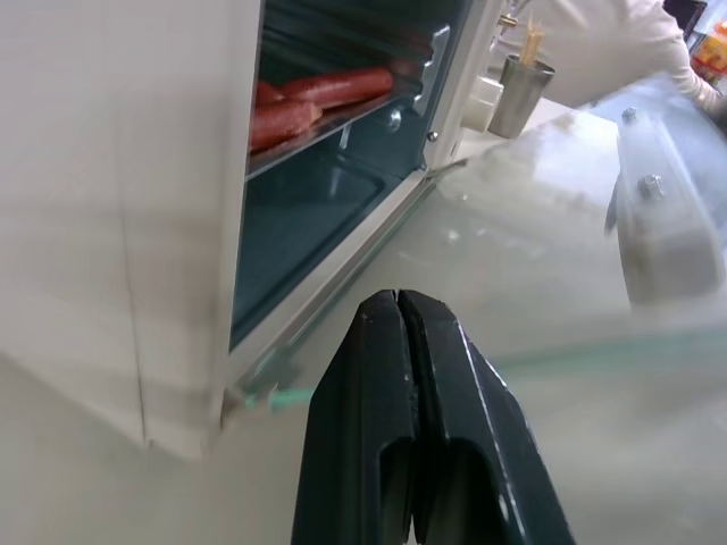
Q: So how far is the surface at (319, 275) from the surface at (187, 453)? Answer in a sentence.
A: The straight-line distance between the surface at (319, 275) and the surface at (187, 453) is 118 millimeters.
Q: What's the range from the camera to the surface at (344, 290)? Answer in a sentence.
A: The surface at (344, 290) lies at roughly 254 millimeters from the camera.
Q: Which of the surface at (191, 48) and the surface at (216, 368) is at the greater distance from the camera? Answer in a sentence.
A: In this photo, of the surface at (191, 48) and the surface at (216, 368), the more distant one is the surface at (216, 368).
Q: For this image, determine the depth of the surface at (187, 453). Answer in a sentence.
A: The surface at (187, 453) sits 157 millimeters from the camera.
